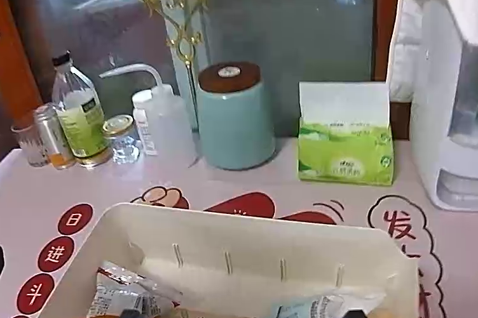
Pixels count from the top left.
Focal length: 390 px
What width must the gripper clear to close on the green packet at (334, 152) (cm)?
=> Around 7.7 cm
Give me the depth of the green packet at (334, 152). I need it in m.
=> Around 0.490 m
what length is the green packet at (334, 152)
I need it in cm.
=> Around 12.6 cm
